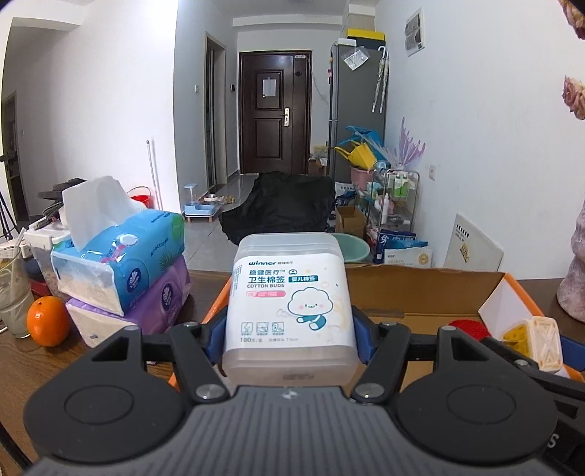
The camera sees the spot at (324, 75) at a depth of 3.63 m.
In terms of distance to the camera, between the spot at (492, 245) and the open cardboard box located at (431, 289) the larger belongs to the spot at (492, 245).
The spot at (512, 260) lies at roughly 0.75 m from the camera.
